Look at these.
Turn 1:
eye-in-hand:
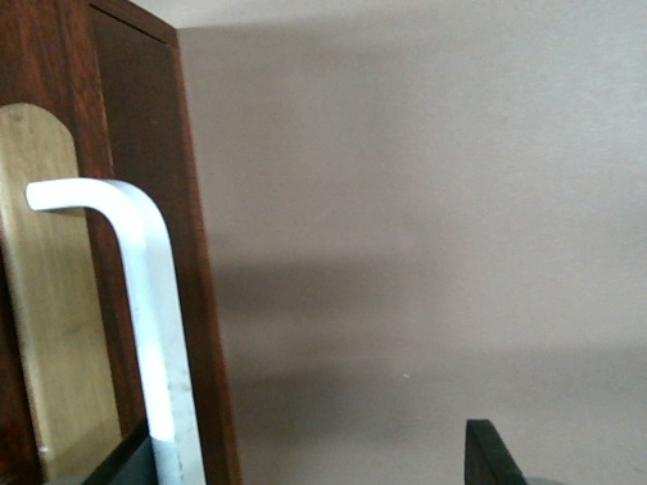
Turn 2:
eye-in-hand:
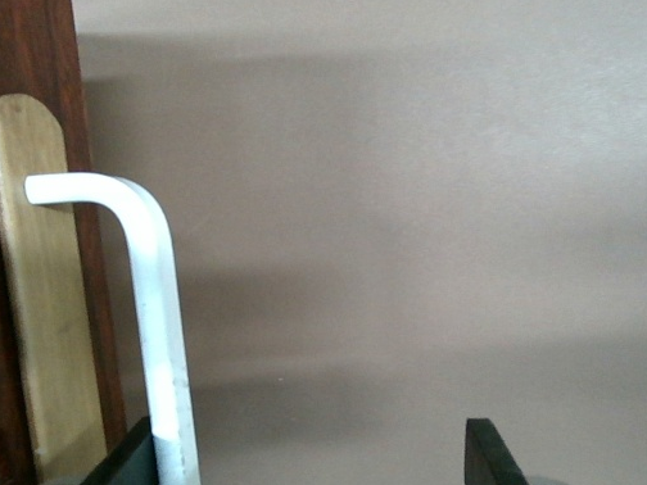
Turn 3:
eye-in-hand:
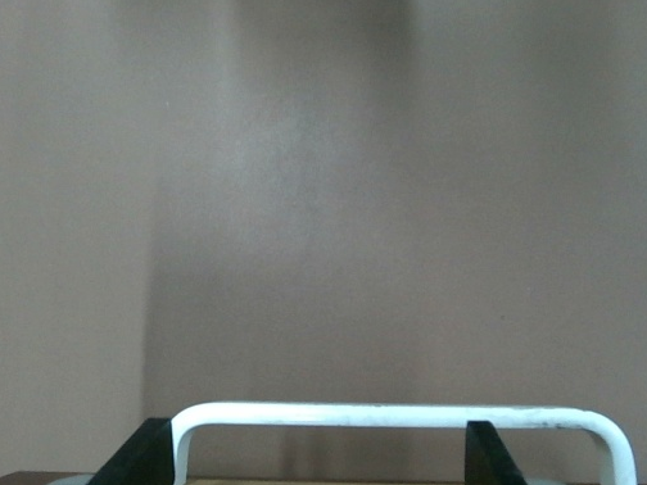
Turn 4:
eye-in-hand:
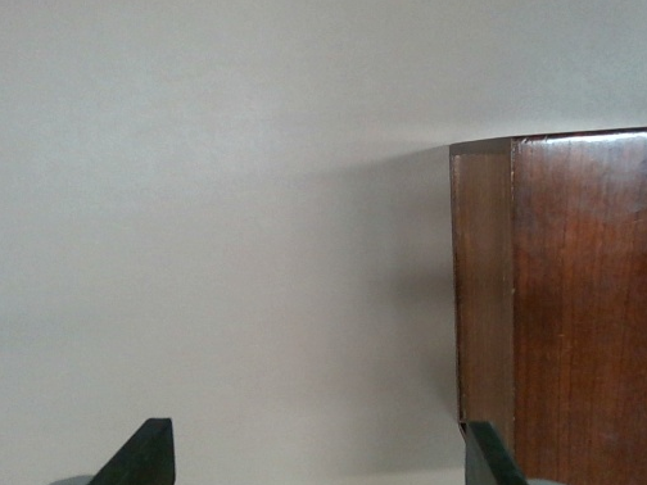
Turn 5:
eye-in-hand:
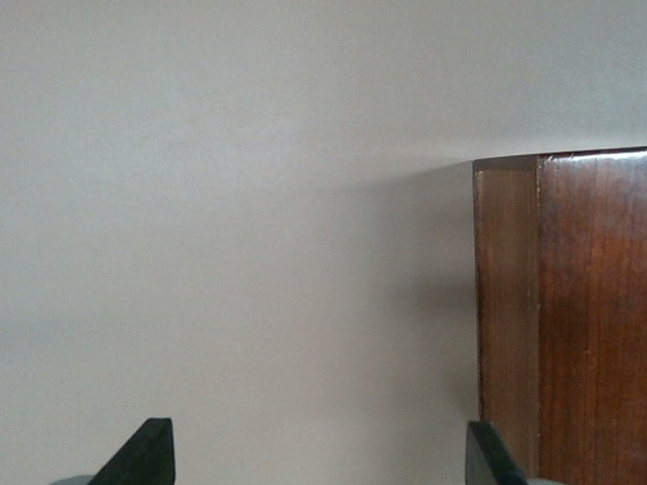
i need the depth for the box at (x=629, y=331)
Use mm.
363
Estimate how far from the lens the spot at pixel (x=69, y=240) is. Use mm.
607
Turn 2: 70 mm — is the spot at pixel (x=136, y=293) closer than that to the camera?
No.
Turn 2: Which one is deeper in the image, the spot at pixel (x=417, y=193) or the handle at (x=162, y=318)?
spot at pixel (x=417, y=193)
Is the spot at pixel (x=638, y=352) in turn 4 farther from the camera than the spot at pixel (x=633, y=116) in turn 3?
Yes.
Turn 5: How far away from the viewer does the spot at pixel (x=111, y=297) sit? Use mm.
613
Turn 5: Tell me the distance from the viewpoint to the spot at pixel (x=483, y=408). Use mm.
577
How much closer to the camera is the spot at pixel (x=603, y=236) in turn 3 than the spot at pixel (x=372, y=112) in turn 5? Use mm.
249
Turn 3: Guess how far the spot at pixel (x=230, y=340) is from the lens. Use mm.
323
